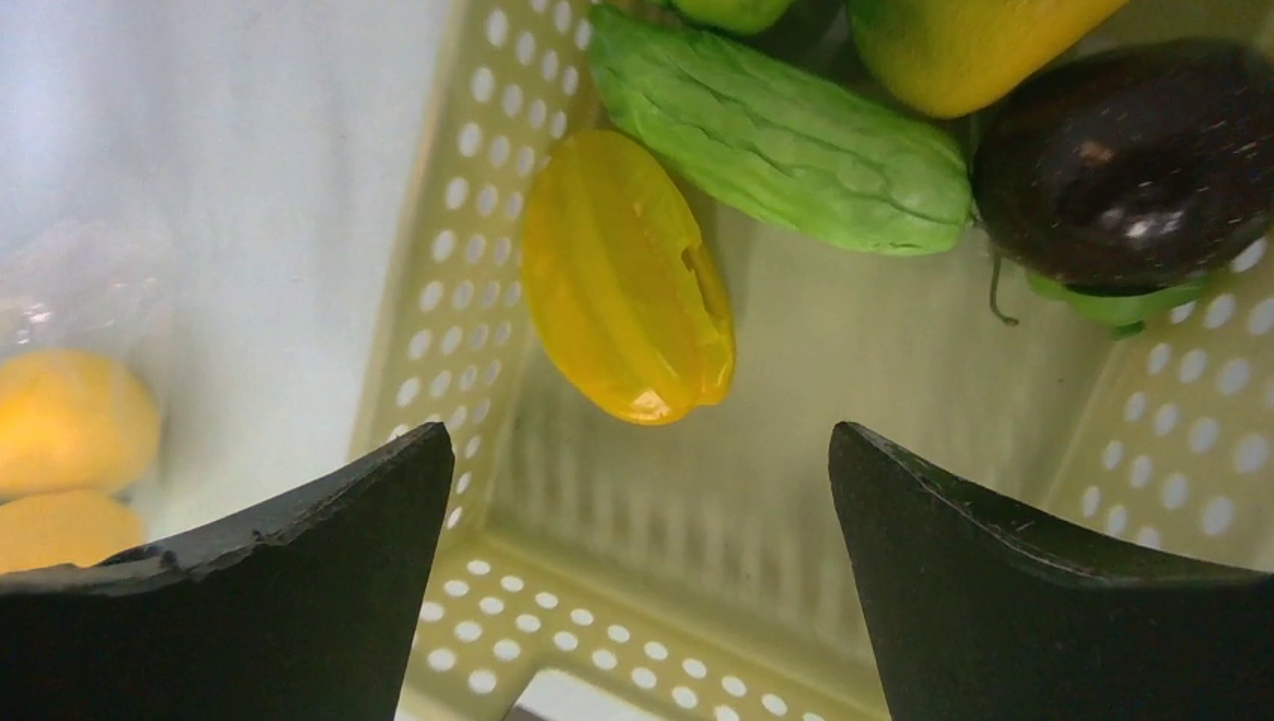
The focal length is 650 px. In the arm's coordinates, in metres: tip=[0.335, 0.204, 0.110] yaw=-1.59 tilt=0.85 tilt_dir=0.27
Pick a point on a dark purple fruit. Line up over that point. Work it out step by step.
Dark purple fruit: at (1126, 150)
Where the gripper would land: (689, 408)
Error right in the image ≈ 0.106 m
Error up in the image ≈ 0.066 m
Image right, in the arm's axes = (cos(yaw), sin(yaw)) = (cos(-1.59), sin(-1.59)) = (-0.019, -1.000)
Image up, in the arm's axes = (-sin(yaw), cos(yaw)) = (1.000, -0.019)
Move = error right * image right + error up * image up = 0.106 * (-0.019, -1.000) + 0.066 * (1.000, -0.019) = (0.064, -0.107) m
New position = tip + move = (0.335, 0.204) + (0.064, -0.107) = (0.399, 0.097) m
Length of the move = sqrt(0.064^2 + (-0.107)^2) = 0.125 m
Lined up already (within 0.02 m)? 0.125 >= 0.02, so no
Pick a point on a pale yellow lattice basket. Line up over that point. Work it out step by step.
Pale yellow lattice basket: at (643, 567)
Where the gripper would land: (689, 408)
Error right in the image ≈ -0.029 m
Error up in the image ≈ -0.071 m
Image right, in the arm's axes = (cos(yaw), sin(yaw)) = (cos(-1.59), sin(-1.59)) = (-0.019, -1.000)
Image up, in the arm's axes = (-sin(yaw), cos(yaw)) = (1.000, -0.019)
Move = error right * image right + error up * image up = -0.029 * (-0.019, -1.000) + (-0.071) * (1.000, -0.019) = (-0.070, 0.030) m
New position = tip + move = (0.335, 0.204) + (-0.070, 0.030) = (0.265, 0.234) m
Length of the move = sqrt((-0.070)^2 + 0.030^2) = 0.076 m
Lined up already (within 0.02 m)? 0.076 >= 0.02, so no
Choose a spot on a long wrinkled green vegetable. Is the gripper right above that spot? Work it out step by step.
Long wrinkled green vegetable: at (803, 153)
Where the gripper would land: (689, 408)
Error right in the image ≈ 0.032 m
Error up in the image ≈ 0.071 m
Image right, in the arm's axes = (cos(yaw), sin(yaw)) = (cos(-1.59), sin(-1.59)) = (-0.019, -1.000)
Image up, in the arm's axes = (-sin(yaw), cos(yaw)) = (1.000, -0.019)
Move = error right * image right + error up * image up = 0.032 * (-0.019, -1.000) + 0.071 * (1.000, -0.019) = (0.070, -0.033) m
New position = tip + move = (0.335, 0.204) + (0.070, -0.033) = (0.405, 0.171) m
Length of the move = sqrt(0.070^2 + (-0.033)^2) = 0.077 m
Lined up (within 0.02 m)? 0.077 >= 0.02, so no
